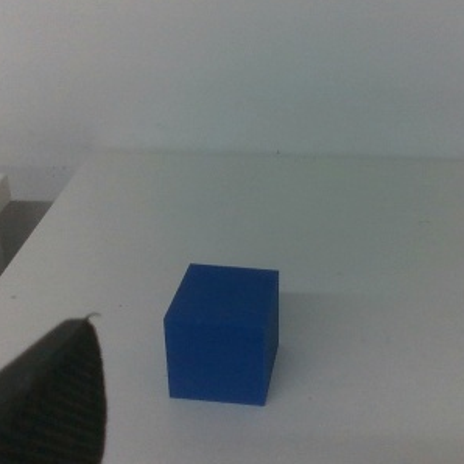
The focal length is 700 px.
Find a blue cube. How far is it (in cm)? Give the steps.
Location: (220, 321)
Opposite edges: (215, 401), (226, 266)
Apparent span = sqrt((226 - 215)^2 + (401 - 266)^2) = 135 px
Real span: about 7.0 cm
Depth = focal length * real span / apparent span = 700 * 7.0 / 135 = 36.3 cm
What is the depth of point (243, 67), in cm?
61.4
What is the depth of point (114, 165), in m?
0.623
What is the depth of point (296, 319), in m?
0.429
